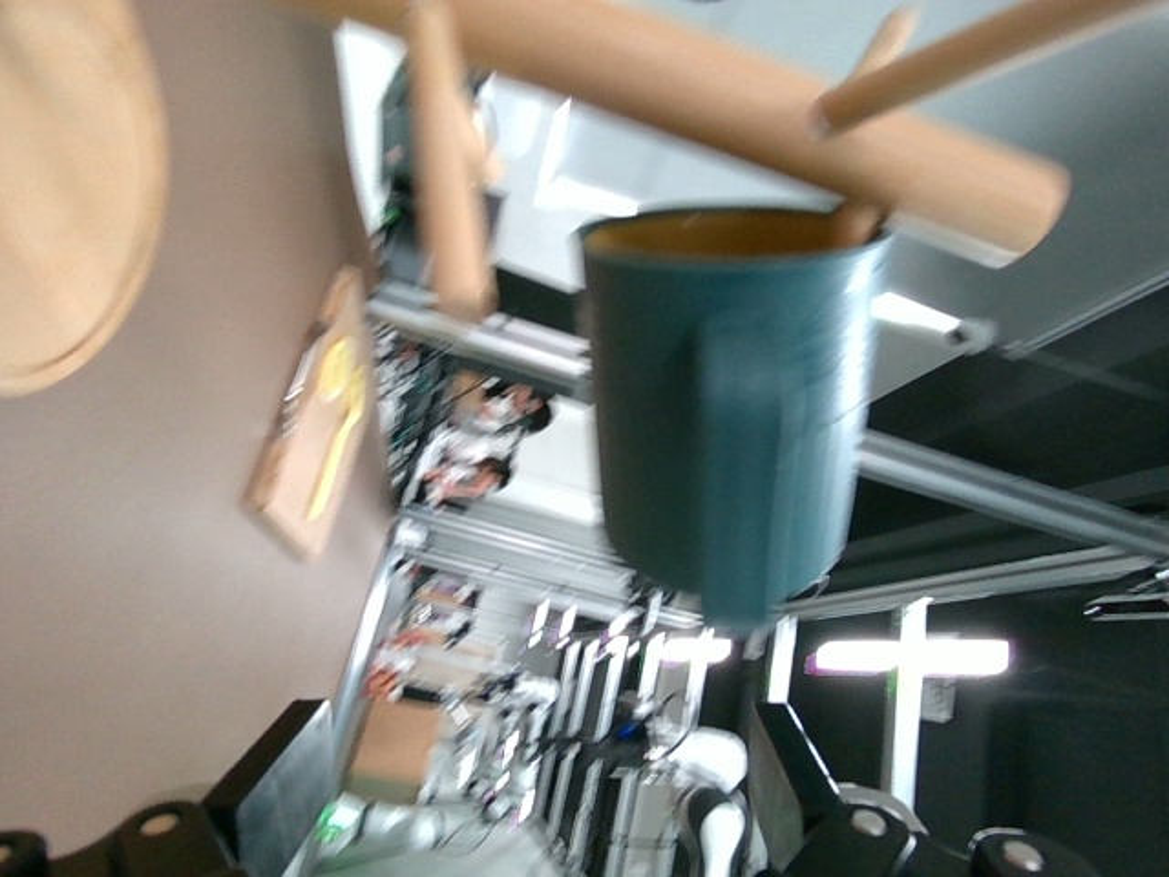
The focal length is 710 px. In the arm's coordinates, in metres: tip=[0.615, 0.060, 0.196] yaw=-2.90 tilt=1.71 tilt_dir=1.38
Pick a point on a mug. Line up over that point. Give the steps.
Mug: at (733, 324)
Going straight down, the gripper lands: left of the image
Error right in the image ≈ 0.089 m
Error up in the image ≈ -0.039 m
Image right, in the arm's axes = (cos(yaw), sin(yaw)) = (cos(-2.90), sin(-2.90)) = (-0.971, -0.239)
Image up, in the arm's axes = (-sin(yaw), cos(yaw)) = (0.239, -0.971)
Move = error right · image right + error up · image up = 0.089 · (-0.971, -0.239) + (-0.039) · (0.239, -0.971) = (-0.096, 0.017) m
Goal = tip + move = (0.615, 0.060) + (-0.096, 0.017) = (0.519, 0.077) m
Length of the move = √((-0.096)² + 0.017²) = 0.097 m
Lined up to begin with (within 0.02 m)? 0.097 ≥ 0.02, so no
